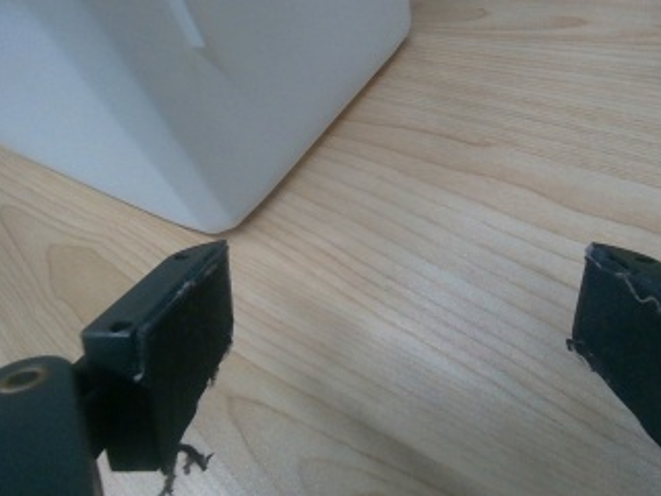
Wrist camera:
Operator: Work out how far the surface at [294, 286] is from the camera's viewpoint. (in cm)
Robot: Approximately 15.6 centimetres
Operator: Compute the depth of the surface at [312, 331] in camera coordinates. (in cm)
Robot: Approximately 14.3 centimetres
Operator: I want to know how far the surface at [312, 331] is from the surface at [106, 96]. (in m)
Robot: Approximately 0.090 metres
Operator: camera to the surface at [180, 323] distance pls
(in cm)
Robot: Approximately 7.3 centimetres
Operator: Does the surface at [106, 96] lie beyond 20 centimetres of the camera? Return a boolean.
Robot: False
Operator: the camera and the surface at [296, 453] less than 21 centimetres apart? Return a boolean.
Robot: True
